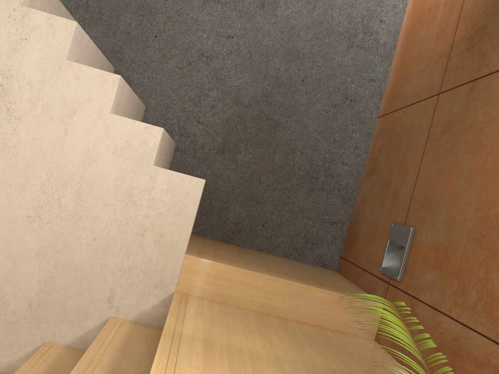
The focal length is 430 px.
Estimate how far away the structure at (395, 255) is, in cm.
212.2
